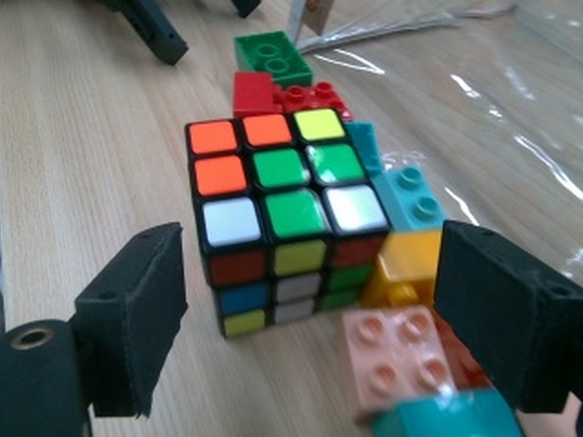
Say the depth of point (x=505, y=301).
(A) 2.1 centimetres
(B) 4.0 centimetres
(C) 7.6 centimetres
C

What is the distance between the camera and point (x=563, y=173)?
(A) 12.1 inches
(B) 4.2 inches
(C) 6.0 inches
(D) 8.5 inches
D

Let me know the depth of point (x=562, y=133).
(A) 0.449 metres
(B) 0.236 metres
B

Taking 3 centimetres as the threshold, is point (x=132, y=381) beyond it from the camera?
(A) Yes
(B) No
A

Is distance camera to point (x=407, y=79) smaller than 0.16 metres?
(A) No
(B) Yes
A

